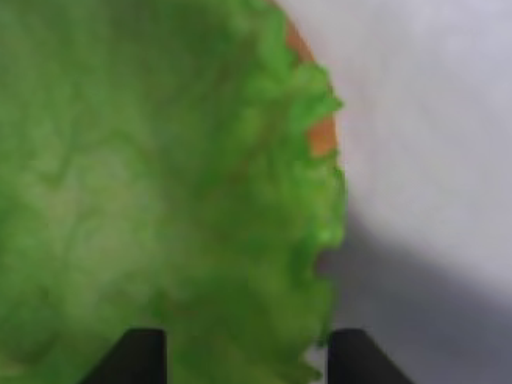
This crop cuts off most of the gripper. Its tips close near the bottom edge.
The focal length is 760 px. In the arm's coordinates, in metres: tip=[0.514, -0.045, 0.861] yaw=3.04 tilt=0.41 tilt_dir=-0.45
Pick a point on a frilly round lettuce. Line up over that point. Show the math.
Frilly round lettuce: pixel (94, 169)
Going straight down, the gripper lands at: (289, 325)
Error right in the image ≈ -0.042 m
Error up in the image ≈ 0.026 m
Image right, in the arm's axes = (cos(yaw), sin(yaw)) = (cos(3.04), sin(3.04)) = (-0.995, 0.101)
Image up, in the arm's axes = (-sin(yaw), cos(yaw)) = (-0.101, -0.995)
Move = error right × image right + error up × image up = -0.042 × (-0.995, 0.101) + 0.026 × (-0.101, -0.995) = (0.039, -0.030) m
New position = tip + move = (0.514, -0.045) + (0.039, -0.030) = (0.553, -0.075) m
Distance to move = √(0.039² + (-0.030)²) = 0.049 m
Lined up before moving (within 0.02 m)? 0.049 ≥ 0.02, so no
